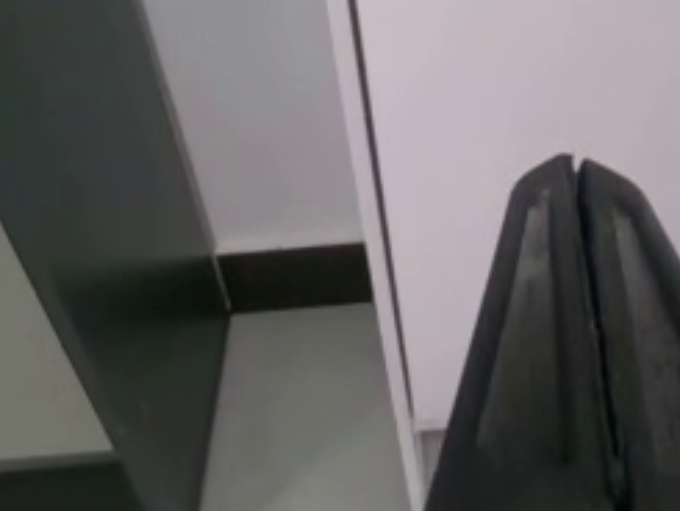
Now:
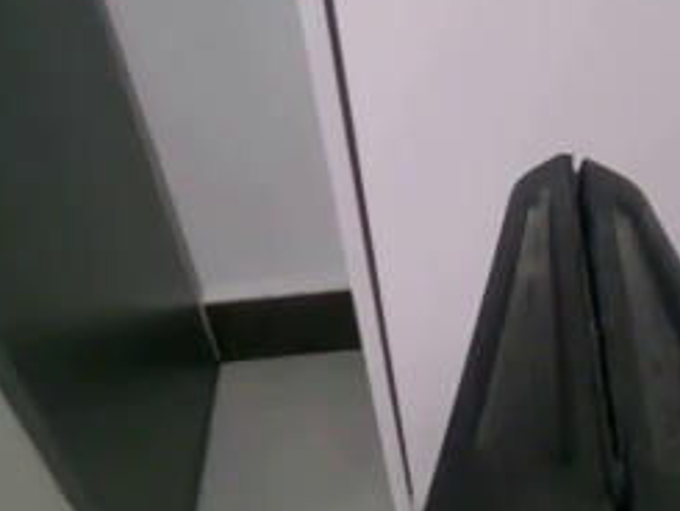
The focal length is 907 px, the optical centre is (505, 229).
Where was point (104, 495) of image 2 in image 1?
[130, 414]
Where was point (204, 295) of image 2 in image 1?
[217, 247]
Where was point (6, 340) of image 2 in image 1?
[48, 257]
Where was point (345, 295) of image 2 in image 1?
[358, 248]
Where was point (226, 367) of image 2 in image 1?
[236, 319]
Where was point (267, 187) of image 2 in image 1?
[280, 143]
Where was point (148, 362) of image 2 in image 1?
[169, 301]
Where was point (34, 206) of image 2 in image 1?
[71, 142]
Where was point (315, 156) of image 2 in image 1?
[325, 114]
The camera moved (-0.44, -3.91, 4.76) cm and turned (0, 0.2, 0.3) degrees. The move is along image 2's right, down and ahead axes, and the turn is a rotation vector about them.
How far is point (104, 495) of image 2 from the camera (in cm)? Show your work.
Same point in image 1: (130, 414)
Lens distortion: small
With the camera's turn undone = (130, 414) rotated by (0, -0.2, -0.3) degrees = (127, 416)
Shift in y = 416 - 495 = -79 px
Pixels from centre = 416 - 229 = 187 px
Depth = (focal length * move down - pixels from centre * move ahead) / shift = (907 * (-3.91) - 187 * 4.76) / (-79) = (-3546.37 - 890.12) / (-79) = -4436.49 / (-79) = 56.2 cm
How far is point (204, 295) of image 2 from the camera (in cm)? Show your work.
Same point in image 1: (217, 247)
Lens distortion: small
With the camera's turn undone = (217, 247) rotated by (0, -0.2, -0.3) degrees = (214, 249)
Shift in y = 249 - 295 = -46 px
Pixels from centre = 249 - 229 = 20 px
Depth = (focal length * move down - pixels from centre * move ahead) / shift = (907 * (-3.91) - 20 * 4.76) / (-46) = (-3546.37 - 95.2) / (-46) = -3641.57 / (-46) = 79.2 cm
